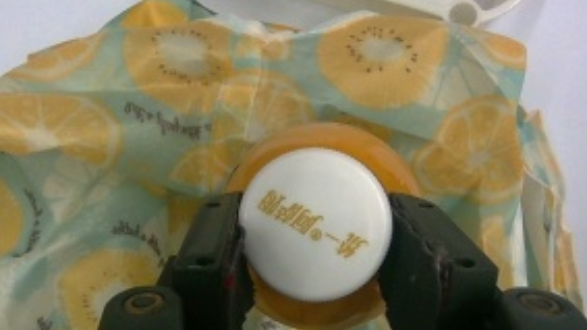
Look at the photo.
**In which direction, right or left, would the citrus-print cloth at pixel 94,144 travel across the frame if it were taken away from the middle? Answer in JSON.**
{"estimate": "left"}

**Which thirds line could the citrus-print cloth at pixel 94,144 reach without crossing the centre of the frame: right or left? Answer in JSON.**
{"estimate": "left"}

